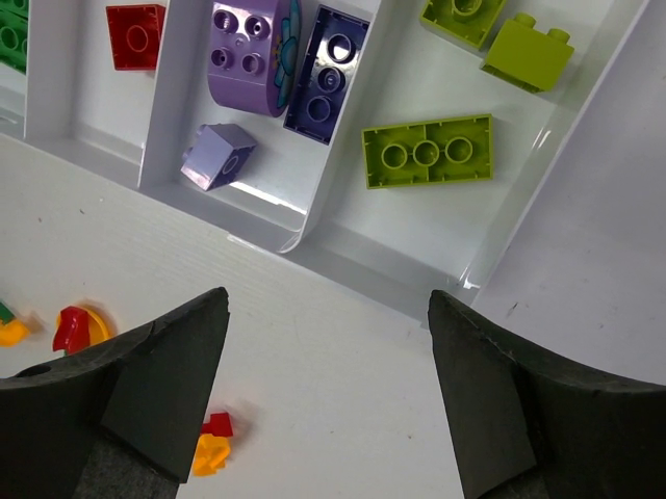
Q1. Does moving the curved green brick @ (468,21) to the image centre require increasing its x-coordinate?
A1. No

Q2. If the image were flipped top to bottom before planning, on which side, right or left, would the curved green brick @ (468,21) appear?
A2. Right

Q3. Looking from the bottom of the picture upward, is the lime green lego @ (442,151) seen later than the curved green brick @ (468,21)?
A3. No

